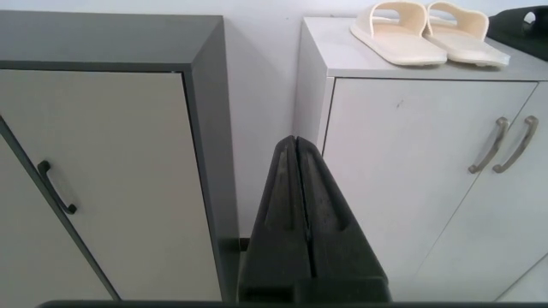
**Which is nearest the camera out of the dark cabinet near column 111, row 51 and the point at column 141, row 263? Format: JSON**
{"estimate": "dark cabinet near column 111, row 51"}

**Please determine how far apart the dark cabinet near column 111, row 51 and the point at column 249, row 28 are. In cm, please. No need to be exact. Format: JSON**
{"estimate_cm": 31}

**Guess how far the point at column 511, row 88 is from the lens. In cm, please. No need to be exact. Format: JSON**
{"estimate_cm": 37}

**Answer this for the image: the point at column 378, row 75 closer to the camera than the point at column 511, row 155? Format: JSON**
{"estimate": true}

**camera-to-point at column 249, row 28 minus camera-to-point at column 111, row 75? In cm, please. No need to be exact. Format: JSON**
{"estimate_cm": 24}

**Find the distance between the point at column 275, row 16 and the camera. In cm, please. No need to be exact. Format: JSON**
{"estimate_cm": 59}

